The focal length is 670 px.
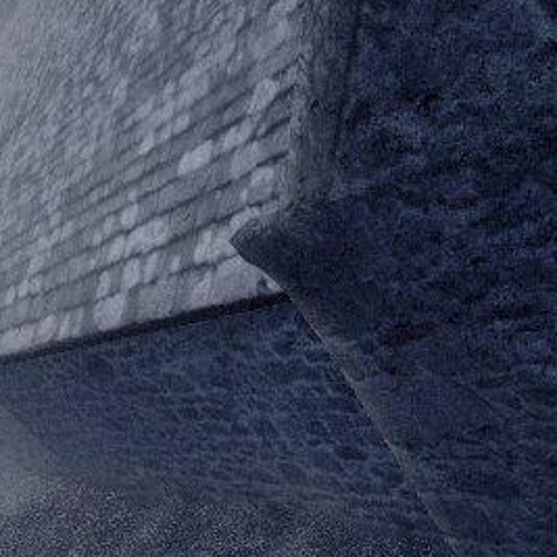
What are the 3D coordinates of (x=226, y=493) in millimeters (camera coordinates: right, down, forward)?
(-521, 2413, 7610)

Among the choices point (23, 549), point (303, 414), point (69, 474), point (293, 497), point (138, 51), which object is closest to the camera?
point (303, 414)

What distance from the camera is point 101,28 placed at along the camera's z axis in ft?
30.0

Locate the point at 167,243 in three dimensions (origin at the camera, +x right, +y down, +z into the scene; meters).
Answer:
(-0.85, -0.27, 5.93)

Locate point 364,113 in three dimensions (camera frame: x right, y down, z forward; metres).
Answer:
(0.38, -0.69, 2.84)

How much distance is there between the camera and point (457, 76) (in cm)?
246

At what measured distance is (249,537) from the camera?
7144 mm

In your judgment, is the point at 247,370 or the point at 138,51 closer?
the point at 247,370

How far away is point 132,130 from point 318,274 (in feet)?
14.1

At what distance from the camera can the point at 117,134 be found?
763 centimetres

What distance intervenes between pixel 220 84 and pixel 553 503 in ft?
13.8

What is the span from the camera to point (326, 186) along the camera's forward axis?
126 inches

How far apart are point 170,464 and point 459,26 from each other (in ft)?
22.6

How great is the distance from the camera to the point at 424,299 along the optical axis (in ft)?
10.4

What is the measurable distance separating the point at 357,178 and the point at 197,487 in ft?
19.6

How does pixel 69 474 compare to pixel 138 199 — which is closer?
pixel 138 199

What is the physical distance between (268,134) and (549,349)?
110 inches

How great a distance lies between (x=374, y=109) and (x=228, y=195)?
255 cm

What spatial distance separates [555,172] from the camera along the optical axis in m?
2.39

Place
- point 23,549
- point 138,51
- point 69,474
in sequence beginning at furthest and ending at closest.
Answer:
point 69,474, point 23,549, point 138,51

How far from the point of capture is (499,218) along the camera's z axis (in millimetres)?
2660

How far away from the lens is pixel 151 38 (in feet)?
24.6
